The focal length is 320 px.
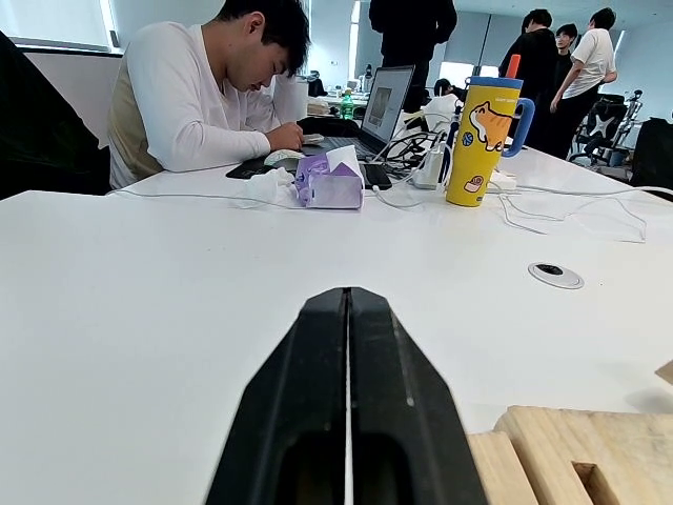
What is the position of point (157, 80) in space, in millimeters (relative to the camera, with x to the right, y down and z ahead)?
(-382, -400, 654)

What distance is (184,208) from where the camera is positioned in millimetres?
486

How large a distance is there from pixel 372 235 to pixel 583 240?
0.331 meters

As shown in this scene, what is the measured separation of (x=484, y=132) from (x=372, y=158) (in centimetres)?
38.7

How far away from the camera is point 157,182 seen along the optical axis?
58.7 centimetres

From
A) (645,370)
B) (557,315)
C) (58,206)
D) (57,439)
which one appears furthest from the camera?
(58,206)

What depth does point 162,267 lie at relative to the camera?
335 mm

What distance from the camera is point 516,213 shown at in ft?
1.937

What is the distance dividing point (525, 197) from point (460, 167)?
204 mm

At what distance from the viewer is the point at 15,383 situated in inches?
7.93

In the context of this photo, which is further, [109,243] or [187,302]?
[109,243]

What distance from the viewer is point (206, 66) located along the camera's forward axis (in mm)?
792

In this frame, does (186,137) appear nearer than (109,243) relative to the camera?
No

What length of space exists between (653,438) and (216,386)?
0.858 ft

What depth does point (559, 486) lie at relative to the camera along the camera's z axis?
150 millimetres

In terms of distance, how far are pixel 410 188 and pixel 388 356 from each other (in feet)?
2.173

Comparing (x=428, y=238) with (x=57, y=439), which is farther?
(x=428, y=238)

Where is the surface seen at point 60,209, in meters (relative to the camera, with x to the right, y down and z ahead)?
(-0.397, -0.092, 0.446)

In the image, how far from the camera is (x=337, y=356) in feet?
0.222

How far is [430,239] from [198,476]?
38.5 centimetres

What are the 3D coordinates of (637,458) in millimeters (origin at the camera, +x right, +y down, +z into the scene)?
(154, 96, 164)

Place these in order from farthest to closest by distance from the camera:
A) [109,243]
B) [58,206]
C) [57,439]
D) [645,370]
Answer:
[58,206], [109,243], [645,370], [57,439]

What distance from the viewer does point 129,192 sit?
1.753 ft
